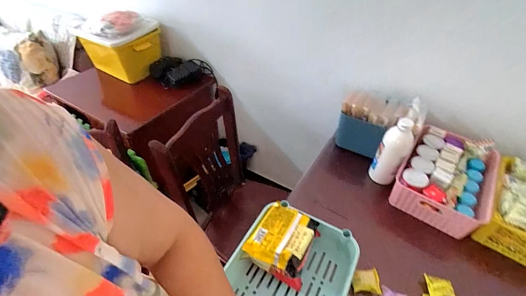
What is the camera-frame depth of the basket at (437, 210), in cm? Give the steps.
Opposite edges: (389, 194), (495, 193)
Actual span parallel to the image plane ≈ 33.1 cm
Apparent span = √((495 - 389)² + (194 - 193)²) = 106 px
Focal length ≈ 270 px
Depth = focal length × actual span / apparent span = 270 × 33.1 / 106 = 84.3 cm
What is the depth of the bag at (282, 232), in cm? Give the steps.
Opposite edges: (300, 213), (260, 267)
Actual span parallel to the image plane ≈ 17.1 cm
Apparent span = √((300 - 260)² + (267 - 213)²) = 67 px
Depth = focal length × actual span / apparent span = 270 × 17.1 / 67 = 68.9 cm
